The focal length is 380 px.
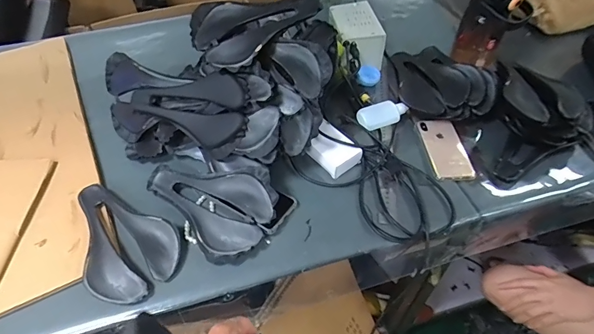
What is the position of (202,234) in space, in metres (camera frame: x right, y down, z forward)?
(-0.145, 0.103, 0.577)

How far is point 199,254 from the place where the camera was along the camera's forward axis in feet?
1.84

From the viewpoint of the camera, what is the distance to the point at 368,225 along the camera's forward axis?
598 millimetres

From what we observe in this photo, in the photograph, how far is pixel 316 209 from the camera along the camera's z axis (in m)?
0.62

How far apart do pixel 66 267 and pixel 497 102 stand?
762mm

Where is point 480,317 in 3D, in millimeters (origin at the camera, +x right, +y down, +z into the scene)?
(639, 525, 1306)

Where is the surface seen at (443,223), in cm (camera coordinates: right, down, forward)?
(23.1, 9.0, 59.1)

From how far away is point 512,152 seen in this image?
2.200ft

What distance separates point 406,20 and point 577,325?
744 mm

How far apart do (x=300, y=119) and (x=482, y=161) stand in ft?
1.12

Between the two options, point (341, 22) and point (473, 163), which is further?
point (341, 22)

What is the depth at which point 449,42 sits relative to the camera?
795 millimetres

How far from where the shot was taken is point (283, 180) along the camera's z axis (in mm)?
670

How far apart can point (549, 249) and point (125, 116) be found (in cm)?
137.5

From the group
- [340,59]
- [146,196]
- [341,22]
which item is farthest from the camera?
[341,22]

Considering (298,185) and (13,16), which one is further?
(13,16)

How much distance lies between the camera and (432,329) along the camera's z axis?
1.28 meters

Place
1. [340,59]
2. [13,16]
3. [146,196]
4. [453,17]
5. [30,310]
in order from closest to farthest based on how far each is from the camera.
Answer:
[30,310] → [146,196] → [340,59] → [453,17] → [13,16]

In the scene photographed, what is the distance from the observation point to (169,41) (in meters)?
0.99

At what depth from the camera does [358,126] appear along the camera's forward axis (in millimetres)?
714

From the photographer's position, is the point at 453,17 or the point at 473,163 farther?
the point at 453,17

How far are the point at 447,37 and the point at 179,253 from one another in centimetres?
68.4

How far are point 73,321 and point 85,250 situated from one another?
100mm
